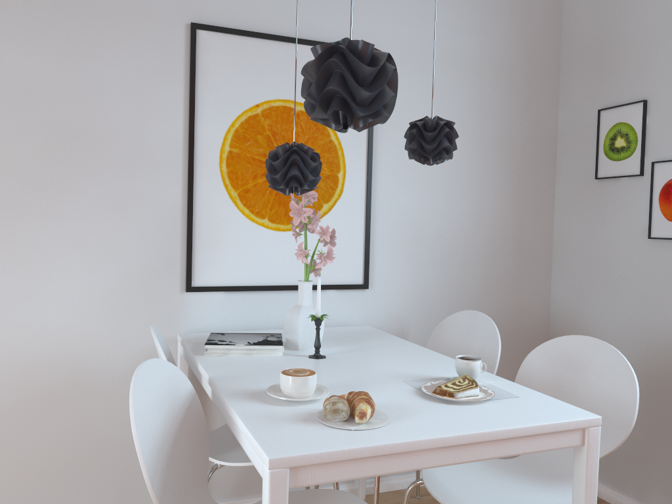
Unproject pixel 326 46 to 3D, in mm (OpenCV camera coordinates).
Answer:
(23, -591, 1726)

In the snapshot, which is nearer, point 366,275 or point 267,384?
point 267,384

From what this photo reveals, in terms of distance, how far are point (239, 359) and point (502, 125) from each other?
1771 millimetres

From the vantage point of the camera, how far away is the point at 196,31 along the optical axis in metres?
2.27

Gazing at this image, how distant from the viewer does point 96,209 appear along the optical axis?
85.8 inches

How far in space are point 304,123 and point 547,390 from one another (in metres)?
1.39

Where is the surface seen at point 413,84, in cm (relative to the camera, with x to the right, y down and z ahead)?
(43, -73, 264)

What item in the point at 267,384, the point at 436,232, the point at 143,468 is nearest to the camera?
the point at 143,468

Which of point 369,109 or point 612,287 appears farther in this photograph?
point 612,287

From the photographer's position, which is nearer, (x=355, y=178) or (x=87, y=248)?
(x=87, y=248)

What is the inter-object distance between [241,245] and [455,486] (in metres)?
1.21

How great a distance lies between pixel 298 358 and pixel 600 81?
195 centimetres

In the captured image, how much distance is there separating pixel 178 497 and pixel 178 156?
133 centimetres

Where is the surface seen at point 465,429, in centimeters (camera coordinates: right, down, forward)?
(32, 41, 128)

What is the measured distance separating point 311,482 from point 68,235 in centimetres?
145

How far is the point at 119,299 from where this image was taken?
222 cm

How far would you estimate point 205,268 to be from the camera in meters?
2.33

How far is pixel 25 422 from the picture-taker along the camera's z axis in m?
2.12

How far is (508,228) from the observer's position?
2.87 m

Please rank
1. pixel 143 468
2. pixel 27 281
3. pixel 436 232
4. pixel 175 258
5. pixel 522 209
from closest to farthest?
pixel 143 468 → pixel 27 281 → pixel 175 258 → pixel 436 232 → pixel 522 209

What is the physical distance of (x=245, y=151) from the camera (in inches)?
93.0

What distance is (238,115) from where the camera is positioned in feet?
7.70

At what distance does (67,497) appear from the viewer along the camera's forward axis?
2186mm
